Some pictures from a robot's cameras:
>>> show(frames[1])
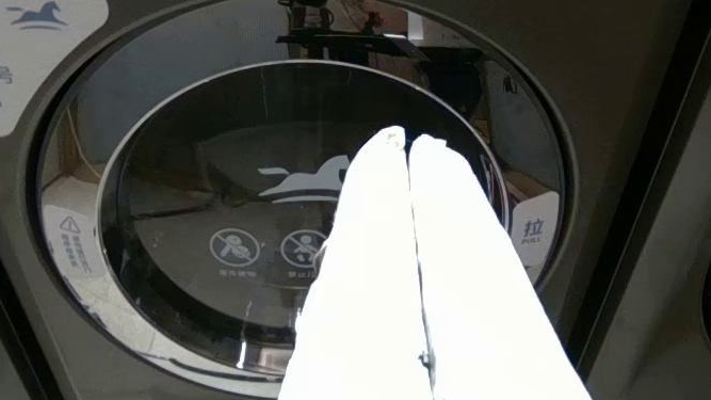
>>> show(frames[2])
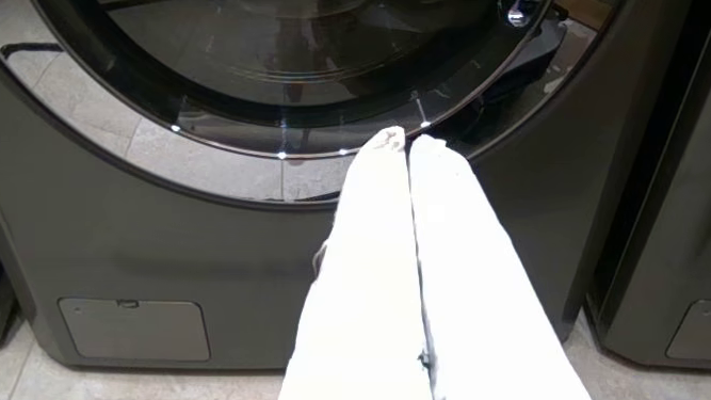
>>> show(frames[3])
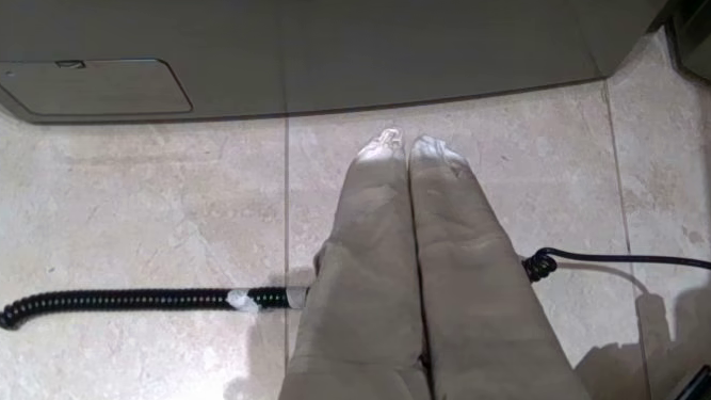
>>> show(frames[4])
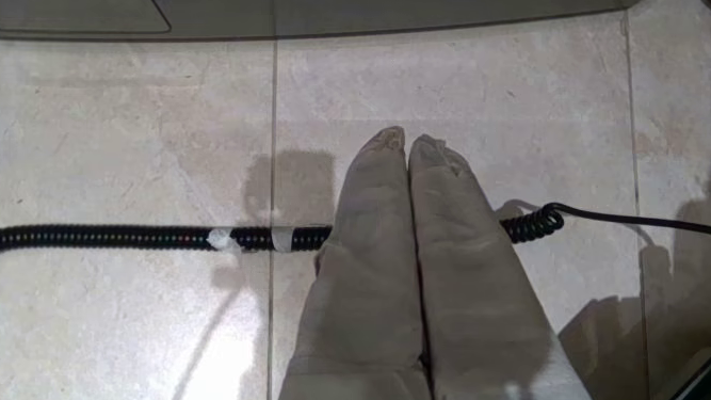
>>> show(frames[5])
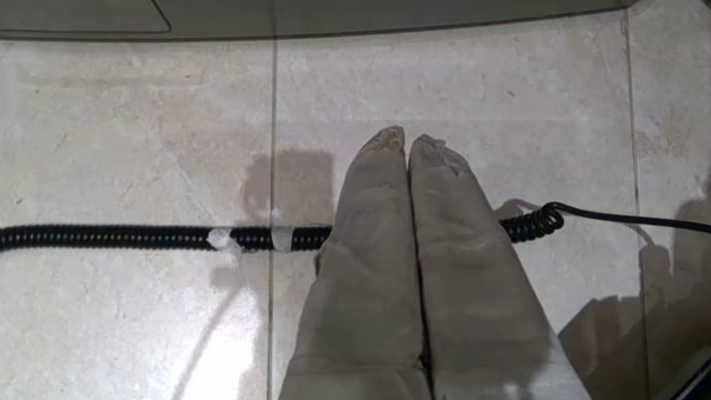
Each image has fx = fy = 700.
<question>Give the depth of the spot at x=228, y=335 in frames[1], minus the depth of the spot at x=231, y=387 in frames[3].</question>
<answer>18.4 centimetres</answer>
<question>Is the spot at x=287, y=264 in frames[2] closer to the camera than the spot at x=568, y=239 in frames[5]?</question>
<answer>no</answer>
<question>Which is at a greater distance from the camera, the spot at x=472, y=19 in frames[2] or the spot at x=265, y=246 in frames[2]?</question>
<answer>the spot at x=265, y=246 in frames[2]</answer>
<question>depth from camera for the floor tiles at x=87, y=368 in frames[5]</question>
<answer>61.7 centimetres</answer>
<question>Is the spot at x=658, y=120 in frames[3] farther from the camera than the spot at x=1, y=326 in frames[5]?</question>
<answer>yes</answer>
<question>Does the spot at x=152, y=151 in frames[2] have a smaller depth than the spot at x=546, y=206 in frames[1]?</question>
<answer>yes</answer>
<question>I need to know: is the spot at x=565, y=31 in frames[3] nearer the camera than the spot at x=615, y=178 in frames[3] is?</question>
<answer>yes</answer>
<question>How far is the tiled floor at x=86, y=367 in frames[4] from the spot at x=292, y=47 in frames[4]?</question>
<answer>34.6 centimetres</answer>
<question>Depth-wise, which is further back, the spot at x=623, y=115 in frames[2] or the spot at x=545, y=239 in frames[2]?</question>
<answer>the spot at x=545, y=239 in frames[2]</answer>
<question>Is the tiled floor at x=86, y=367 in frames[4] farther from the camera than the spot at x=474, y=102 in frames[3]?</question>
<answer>no</answer>
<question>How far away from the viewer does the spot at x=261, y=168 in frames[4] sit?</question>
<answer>64.4 centimetres</answer>
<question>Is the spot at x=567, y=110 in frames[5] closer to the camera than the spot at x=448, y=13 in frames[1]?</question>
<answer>no</answer>
